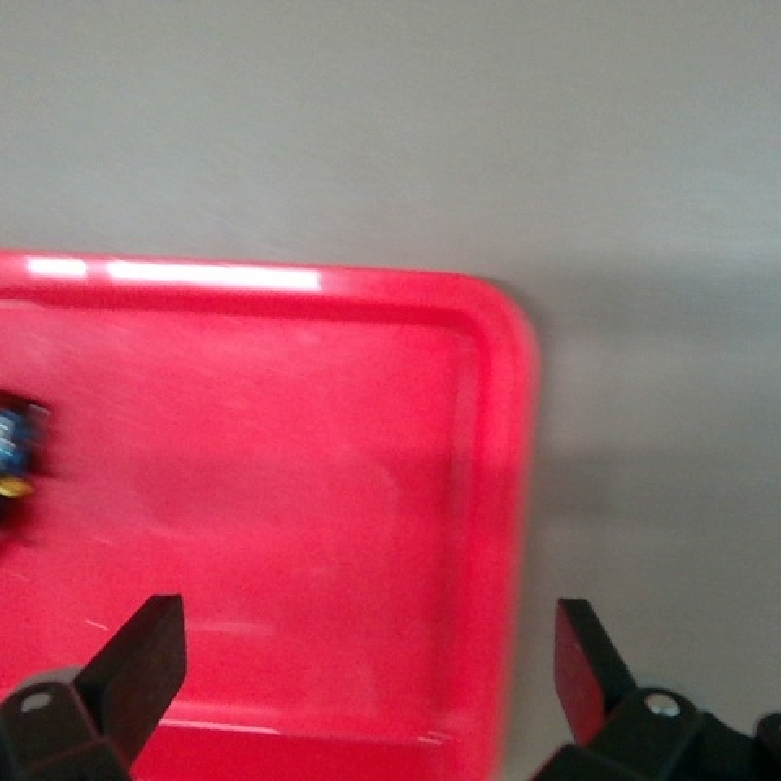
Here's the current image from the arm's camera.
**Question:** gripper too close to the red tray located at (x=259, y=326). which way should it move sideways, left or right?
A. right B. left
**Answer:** A

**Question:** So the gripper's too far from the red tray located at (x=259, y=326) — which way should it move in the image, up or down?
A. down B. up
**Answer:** B

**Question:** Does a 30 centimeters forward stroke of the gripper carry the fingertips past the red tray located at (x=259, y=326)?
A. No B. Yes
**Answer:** B

